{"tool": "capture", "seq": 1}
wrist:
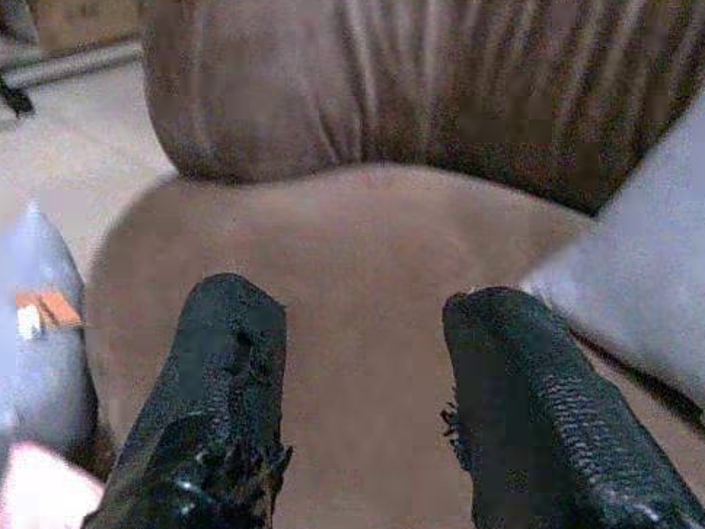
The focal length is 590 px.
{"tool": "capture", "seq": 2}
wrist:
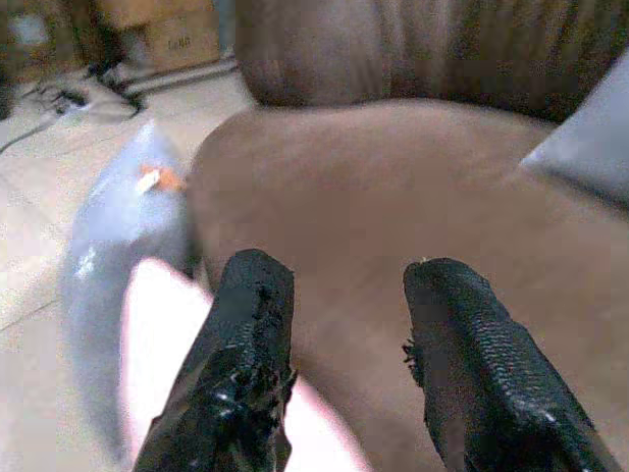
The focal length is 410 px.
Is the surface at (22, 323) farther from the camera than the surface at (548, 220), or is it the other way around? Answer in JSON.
{"result": "surface at (22, 323)"}
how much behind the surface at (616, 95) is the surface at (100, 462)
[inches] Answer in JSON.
{"result_in": 8.0}
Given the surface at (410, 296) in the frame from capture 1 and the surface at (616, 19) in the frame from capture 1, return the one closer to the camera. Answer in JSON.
{"result": "surface at (410, 296) in the frame from capture 1"}
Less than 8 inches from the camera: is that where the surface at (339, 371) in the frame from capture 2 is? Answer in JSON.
{"result": false}
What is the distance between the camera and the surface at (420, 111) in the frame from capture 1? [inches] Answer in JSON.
{"result_in": 26.6}
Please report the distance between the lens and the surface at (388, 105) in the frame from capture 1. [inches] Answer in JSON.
{"result_in": 26.2}
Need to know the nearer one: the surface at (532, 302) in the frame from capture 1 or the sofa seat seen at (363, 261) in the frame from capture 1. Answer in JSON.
{"result": "surface at (532, 302) in the frame from capture 1"}
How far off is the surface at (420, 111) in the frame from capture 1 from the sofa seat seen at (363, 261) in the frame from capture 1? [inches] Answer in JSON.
{"result_in": 9.5}
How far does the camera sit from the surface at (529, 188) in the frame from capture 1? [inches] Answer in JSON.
{"result_in": 27.2}
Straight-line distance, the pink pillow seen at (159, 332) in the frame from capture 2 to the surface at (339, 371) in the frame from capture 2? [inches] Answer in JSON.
{"result_in": 5.7}
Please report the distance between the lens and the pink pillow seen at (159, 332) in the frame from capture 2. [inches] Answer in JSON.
{"result_in": 12.9}
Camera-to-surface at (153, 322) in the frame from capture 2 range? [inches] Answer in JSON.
{"result_in": 13.3}
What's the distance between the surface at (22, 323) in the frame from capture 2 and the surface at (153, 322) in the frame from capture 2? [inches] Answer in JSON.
{"result_in": 23.9}
